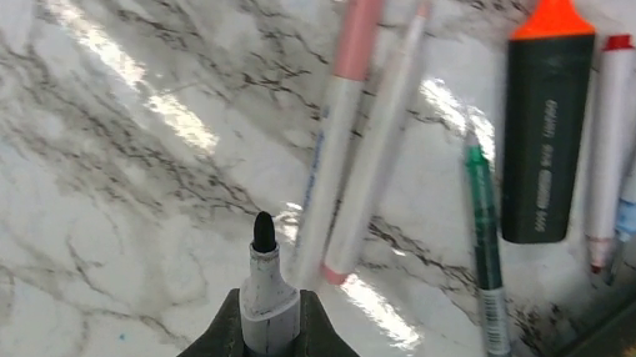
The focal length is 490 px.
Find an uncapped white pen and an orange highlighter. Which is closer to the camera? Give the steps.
Uncapped white pen: at (266, 291), depth ≈ 10.5 cm
Orange highlighter: at (545, 135), depth ≈ 16.8 cm
Comparison: 10.5 < 16.8
Answer: uncapped white pen
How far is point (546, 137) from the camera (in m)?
0.168
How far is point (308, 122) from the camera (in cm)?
19.2
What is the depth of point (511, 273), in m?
0.200
